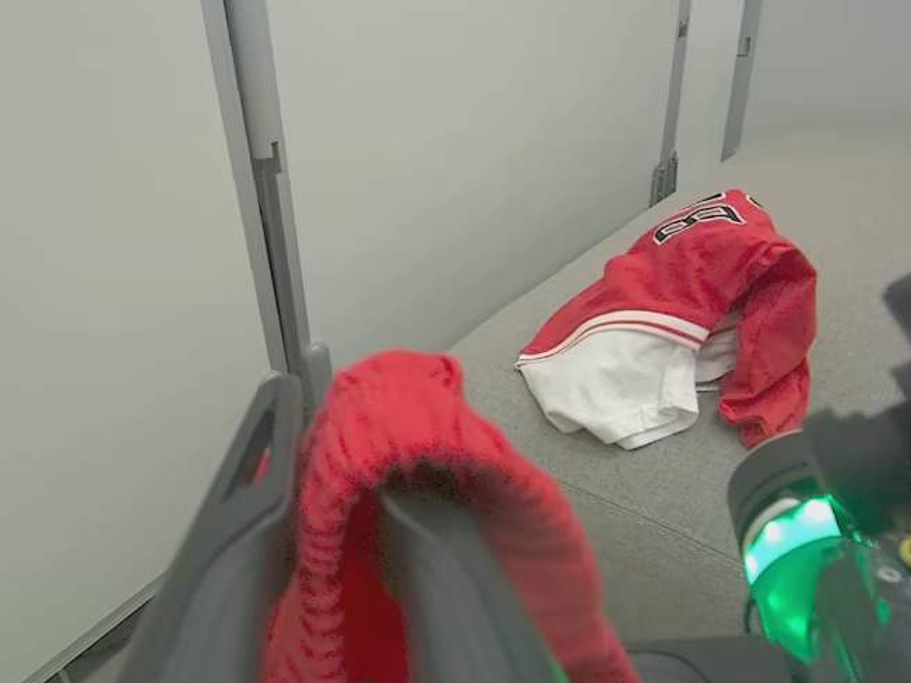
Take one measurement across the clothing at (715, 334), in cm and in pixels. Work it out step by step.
True size ≈ 17.8 cm
Endpoints: (589, 430), (809, 263)
Size in pixels = √((809 − 589)² + (430 − 263)²) = 276 px
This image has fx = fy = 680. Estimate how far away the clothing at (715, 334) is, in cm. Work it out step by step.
Distance = focal length × true size / size in pixels = 680 × 17.8 / 276 = 43.9 cm
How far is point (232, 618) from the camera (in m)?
0.06
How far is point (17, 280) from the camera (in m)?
0.57
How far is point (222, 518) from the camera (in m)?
0.08
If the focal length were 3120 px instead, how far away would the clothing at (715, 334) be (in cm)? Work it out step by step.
Distance = focal length × true size / size in pixels = 3120 × 17.8 / 276 = 201.2 cm
